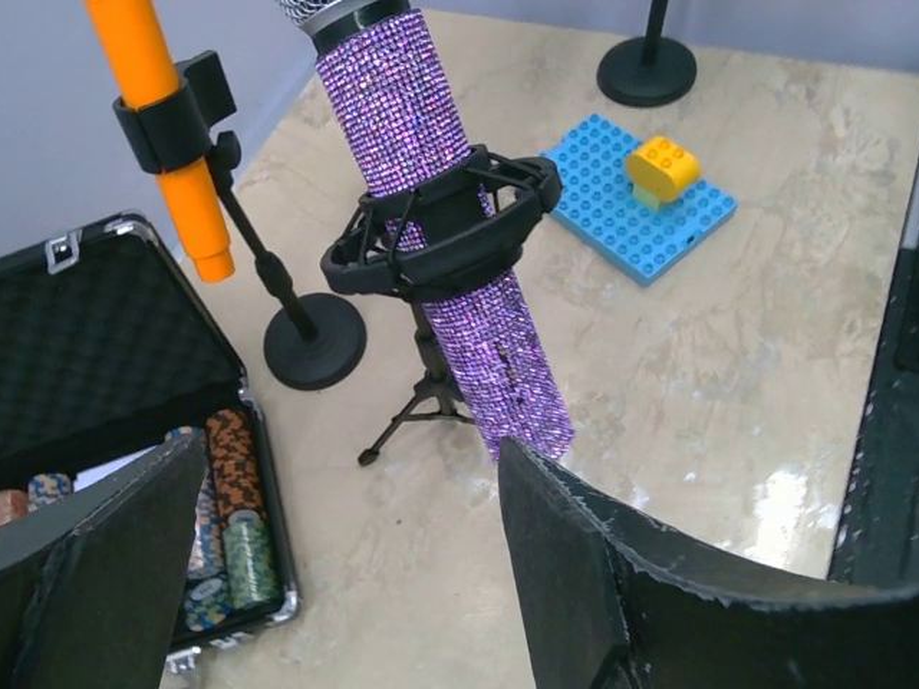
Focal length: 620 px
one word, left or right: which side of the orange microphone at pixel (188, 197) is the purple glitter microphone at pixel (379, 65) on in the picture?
Right.
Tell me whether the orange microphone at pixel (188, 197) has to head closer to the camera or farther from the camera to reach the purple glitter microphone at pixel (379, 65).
Closer.
